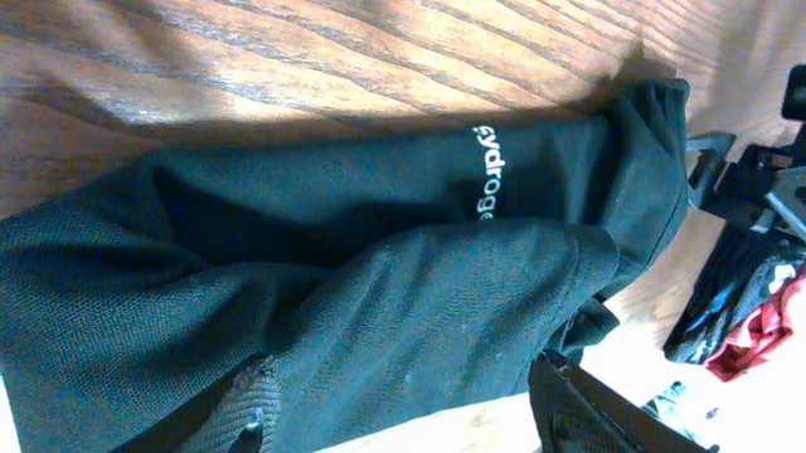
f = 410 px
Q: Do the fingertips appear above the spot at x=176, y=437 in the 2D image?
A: Yes.
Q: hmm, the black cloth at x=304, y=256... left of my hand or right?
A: I'd say left.
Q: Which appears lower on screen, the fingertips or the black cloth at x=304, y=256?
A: In the 2D image, the fingertips appear lower than the black cloth at x=304, y=256.
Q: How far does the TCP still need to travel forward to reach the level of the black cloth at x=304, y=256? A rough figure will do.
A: Estimated 0.07 m.
